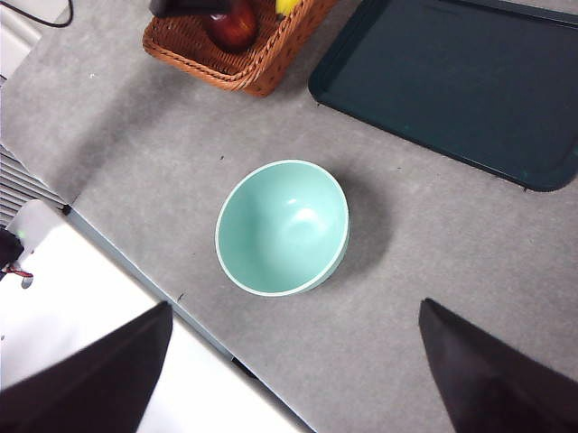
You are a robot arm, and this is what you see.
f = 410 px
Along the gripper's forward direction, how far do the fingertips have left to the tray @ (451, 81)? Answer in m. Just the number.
0.297
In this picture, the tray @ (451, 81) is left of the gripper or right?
right
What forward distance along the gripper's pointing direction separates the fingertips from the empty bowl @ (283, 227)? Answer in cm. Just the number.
25.9
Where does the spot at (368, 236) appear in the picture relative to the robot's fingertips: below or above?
Above
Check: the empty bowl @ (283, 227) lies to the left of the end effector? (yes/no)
Yes
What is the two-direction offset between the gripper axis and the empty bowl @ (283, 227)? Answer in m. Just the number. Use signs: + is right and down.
(-0.013, 0.082)
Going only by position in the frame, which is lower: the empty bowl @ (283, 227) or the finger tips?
The finger tips
